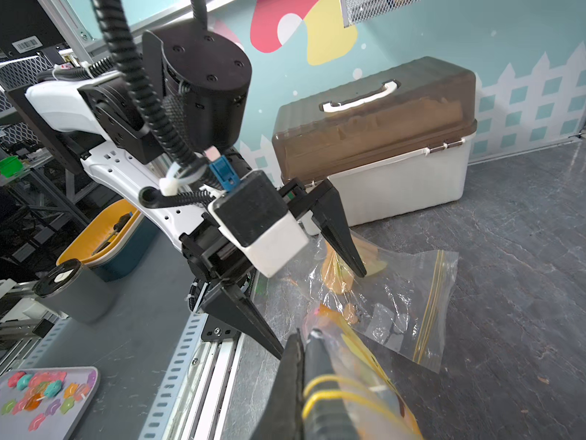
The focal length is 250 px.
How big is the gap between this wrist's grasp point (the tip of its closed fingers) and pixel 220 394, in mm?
343

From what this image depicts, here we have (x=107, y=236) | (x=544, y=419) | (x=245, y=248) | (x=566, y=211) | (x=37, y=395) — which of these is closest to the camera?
(x=245, y=248)

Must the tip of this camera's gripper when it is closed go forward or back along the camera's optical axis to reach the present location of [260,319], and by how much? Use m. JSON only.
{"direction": "forward", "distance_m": 0.107}

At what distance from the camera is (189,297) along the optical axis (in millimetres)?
511

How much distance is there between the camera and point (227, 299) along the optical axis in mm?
190

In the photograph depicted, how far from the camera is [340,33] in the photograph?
48.4 centimetres

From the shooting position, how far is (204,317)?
0.466m

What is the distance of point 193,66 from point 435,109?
365mm

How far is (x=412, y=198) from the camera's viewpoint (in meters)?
0.459

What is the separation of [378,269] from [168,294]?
17.20 inches

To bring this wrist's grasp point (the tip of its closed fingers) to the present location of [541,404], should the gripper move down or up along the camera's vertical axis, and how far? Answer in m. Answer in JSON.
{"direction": "down", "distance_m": 0.126}

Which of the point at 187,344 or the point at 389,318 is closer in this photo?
the point at 389,318

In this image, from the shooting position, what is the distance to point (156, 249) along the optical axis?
0.687 m

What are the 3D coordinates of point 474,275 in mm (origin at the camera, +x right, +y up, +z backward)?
(271, -76, -359)

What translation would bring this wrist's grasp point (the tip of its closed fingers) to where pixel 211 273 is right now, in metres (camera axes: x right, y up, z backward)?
(-0.074, 0.005, -0.119)

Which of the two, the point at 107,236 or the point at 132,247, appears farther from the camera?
the point at 107,236

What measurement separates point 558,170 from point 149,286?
2.854 ft

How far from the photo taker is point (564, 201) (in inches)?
15.49

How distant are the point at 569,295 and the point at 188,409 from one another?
526mm

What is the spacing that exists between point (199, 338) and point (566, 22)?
86.6cm

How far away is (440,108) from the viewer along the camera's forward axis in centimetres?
37.3

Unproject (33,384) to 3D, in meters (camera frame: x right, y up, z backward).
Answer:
(-0.469, -0.277, -0.470)

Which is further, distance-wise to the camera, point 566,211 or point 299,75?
point 299,75

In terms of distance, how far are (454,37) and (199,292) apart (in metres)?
0.704

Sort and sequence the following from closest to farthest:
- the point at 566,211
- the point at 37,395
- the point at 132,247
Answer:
the point at 566,211 < the point at 37,395 < the point at 132,247

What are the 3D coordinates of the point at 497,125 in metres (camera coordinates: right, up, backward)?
(0.485, 0.208, -0.559)

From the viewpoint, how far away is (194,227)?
39.9 cm
